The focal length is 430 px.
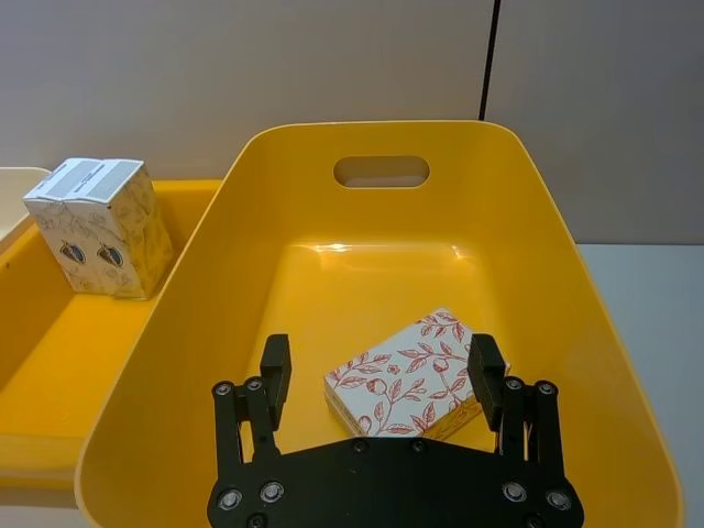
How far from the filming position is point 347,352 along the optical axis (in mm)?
319

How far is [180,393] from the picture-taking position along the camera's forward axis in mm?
215

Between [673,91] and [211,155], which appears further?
[211,155]

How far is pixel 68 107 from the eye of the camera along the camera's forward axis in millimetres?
358

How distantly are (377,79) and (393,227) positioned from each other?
0.130 meters

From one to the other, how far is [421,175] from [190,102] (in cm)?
19.8

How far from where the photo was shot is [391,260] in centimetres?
39.3

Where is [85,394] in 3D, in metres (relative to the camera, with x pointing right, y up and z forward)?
(-0.190, -0.092, 0.303)

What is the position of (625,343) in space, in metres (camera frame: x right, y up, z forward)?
(0.202, -0.060, 0.319)

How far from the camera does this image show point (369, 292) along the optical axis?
0.365 m

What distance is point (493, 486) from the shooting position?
0.363 feet

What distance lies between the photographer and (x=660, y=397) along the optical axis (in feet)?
0.937

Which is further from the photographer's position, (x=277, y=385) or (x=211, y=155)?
(x=211, y=155)

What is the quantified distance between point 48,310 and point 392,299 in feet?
0.915

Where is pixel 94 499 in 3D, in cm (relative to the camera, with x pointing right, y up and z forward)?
(-8.8, -8.0, 14.4)

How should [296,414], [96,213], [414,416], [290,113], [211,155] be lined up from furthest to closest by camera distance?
[211,155], [290,113], [96,213], [296,414], [414,416]

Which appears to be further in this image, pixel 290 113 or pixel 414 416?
pixel 290 113

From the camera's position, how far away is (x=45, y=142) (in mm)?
382

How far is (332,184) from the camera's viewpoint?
0.375 m

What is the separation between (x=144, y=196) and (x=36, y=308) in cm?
12.0

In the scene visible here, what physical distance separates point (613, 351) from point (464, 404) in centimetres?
9.6

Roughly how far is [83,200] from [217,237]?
11.4 cm

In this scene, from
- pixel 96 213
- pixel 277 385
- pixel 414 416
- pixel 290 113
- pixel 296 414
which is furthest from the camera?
pixel 290 113
